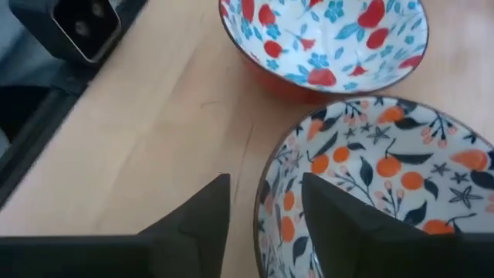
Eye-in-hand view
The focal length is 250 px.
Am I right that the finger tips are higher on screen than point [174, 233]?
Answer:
yes
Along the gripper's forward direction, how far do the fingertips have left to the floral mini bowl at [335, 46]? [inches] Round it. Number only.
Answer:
4
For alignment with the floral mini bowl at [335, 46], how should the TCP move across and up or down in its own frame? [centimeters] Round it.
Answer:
right 6 / up 6
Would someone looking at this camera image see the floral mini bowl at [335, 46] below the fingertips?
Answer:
no
